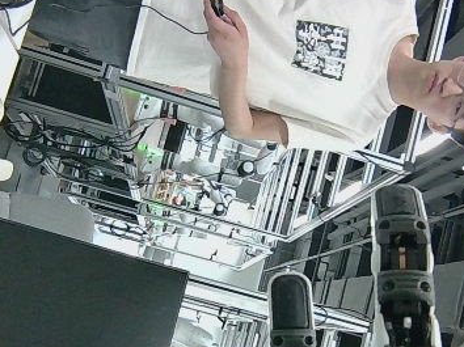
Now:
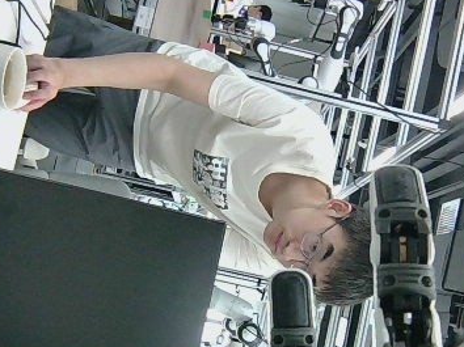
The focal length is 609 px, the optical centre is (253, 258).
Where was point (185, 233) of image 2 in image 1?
[147, 276]
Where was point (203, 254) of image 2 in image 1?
[164, 302]
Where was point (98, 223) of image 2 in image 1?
[57, 265]
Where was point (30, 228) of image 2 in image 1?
out of view
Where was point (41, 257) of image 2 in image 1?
out of view
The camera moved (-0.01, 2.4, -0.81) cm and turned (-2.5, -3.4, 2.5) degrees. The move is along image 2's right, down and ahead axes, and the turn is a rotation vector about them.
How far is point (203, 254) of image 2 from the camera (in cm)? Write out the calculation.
Match in image 1: (164, 302)
Lens distortion: small
Corrected for the turn = (164, 302) rotated by (2.5, 3.4, -2.5) degrees = (202, 278)
Disparity in y = 278 - 254 = 24 px
Pixels from centre = 278 - 258 = 20 px
Depth = (focal length · move down - pixels from centre · move ahead) / disparity = (609 · 2.4 - 20 · (-0.81)) / 24 = (1461.6 - (-16.2)) / 24 = 1477.8 / 24 = 61.6 cm
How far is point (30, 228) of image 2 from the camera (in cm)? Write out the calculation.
Match in image 1: out of view, so can't triangulate
Depth by eye ≈ 60.0 cm
